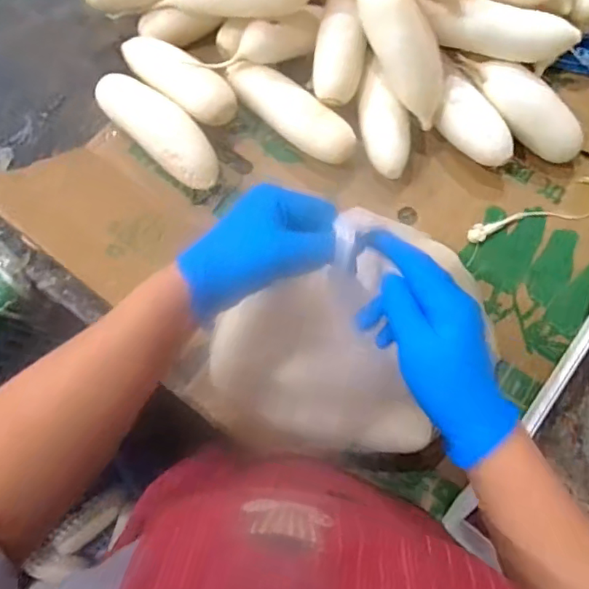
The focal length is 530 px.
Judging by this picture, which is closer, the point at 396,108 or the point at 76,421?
the point at 76,421

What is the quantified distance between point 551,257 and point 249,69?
0.420 m

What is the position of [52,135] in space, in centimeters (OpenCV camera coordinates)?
(-30.4, -20.2, 66.8)

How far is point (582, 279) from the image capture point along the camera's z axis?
596mm

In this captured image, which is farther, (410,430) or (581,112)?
(581,112)

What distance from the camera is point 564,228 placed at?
24.00 inches

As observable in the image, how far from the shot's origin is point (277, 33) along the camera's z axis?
58.9 cm

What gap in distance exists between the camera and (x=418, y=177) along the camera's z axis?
0.630m

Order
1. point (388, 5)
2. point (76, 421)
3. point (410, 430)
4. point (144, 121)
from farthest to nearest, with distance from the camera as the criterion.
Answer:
point (144, 121), point (388, 5), point (410, 430), point (76, 421)

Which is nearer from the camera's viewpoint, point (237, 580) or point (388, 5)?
point (237, 580)

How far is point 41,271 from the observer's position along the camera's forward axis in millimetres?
628

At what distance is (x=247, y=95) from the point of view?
0.612 m

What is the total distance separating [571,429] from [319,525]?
29.1 cm

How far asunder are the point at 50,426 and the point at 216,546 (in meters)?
0.142

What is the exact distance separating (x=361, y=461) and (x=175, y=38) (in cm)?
55.1

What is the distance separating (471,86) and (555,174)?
15.2 cm

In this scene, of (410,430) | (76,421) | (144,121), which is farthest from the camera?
(144,121)

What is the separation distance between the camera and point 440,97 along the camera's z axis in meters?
0.582

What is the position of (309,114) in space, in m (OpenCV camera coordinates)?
(0.017, -0.209, 0.597)

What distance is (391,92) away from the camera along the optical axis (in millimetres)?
586

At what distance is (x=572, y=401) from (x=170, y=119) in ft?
1.640

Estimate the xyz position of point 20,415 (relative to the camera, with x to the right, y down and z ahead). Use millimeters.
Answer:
(-162, 71, 334)

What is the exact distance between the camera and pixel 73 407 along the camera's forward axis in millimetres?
349
